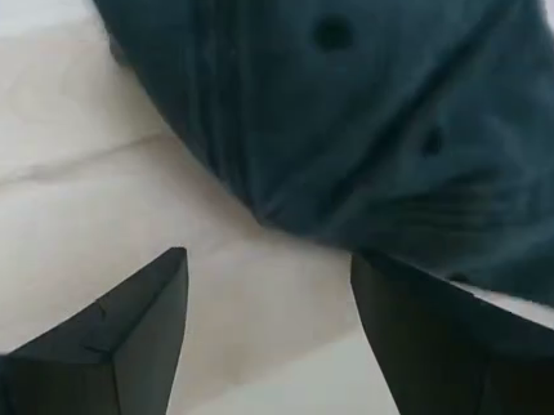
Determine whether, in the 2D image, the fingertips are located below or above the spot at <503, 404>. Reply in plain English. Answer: The fingertips appear above the spot at <503, 404> in the 2D image.
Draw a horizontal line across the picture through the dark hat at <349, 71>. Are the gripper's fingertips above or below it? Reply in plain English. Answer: In the picture, the gripper's fingertips are below the dark hat at <349, 71>.
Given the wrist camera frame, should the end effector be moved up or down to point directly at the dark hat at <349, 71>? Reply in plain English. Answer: Going by the hand-eye camera, the hand must shift toward the dark hat at <349, 71> up.
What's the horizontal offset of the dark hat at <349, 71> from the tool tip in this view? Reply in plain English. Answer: The TCP must translate sideways to align with the dark hat at <349, 71>, by 0.9 in right.
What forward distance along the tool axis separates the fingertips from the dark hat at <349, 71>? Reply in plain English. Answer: In the gripper's forward direction, the gap from the tips to the dark hat at <349, 71> measures 0.9 in.
